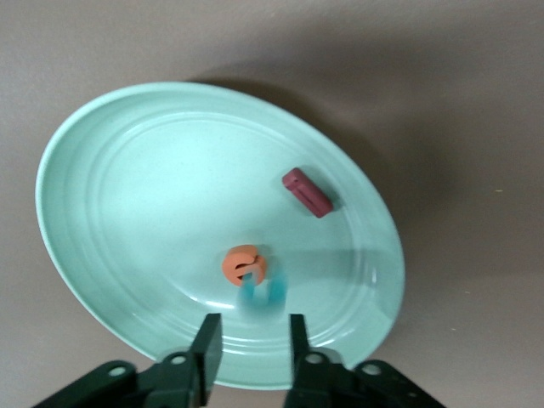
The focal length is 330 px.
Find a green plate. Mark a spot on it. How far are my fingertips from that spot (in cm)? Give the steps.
Where the fingertips would meet: pixel (253, 332), depth ≈ 16.4 cm
Green plate: pixel (128, 170), depth ≈ 16.9 cm
Forward = object depth − fingertip depth = 16.9 − 16.4 = 0.5 cm
Right of the fingertips ≈ -6.5 cm
Down from the fingertips ≈ -8.2 cm
Total distance = √(forward² + right² + down²) = √(0.5² + (-6.5)² + (-8.2)²) = 10.5 cm
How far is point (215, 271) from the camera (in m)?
0.195
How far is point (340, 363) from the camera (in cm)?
12.2
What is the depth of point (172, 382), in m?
0.099
